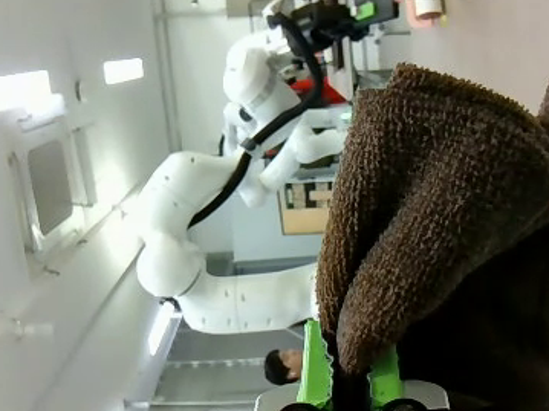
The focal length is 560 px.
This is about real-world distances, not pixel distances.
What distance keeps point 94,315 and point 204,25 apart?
139.23 inches

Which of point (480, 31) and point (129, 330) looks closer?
point (480, 31)

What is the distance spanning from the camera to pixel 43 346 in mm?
2874

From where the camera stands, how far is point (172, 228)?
37.86 inches

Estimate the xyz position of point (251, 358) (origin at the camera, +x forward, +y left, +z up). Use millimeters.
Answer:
(4891, 196, -1376)

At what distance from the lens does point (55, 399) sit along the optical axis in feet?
9.60

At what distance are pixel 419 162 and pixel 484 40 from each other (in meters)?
0.63

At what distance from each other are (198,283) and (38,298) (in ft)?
7.34

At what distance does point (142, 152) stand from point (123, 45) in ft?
3.18

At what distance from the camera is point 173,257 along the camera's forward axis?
0.96 meters

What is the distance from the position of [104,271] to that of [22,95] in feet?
4.99

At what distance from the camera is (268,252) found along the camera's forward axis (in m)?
6.14

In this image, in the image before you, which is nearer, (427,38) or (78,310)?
(427,38)

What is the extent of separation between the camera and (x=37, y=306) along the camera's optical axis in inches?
112.25

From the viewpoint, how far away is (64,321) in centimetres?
317.6

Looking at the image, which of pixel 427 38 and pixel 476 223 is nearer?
pixel 476 223

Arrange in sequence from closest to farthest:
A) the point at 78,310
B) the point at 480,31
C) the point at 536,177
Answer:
the point at 536,177
the point at 480,31
the point at 78,310

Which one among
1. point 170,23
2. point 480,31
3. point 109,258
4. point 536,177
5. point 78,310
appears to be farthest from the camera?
point 170,23

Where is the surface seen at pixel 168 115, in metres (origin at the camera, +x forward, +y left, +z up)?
(5.795, 1.116, 0.958)

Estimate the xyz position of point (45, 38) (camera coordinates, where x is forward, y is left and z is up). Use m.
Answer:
(3.113, 1.396, 1.020)

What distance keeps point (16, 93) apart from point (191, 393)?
2.86 m

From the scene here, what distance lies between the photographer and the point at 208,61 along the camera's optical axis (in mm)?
5891

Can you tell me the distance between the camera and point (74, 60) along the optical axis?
3.52 m
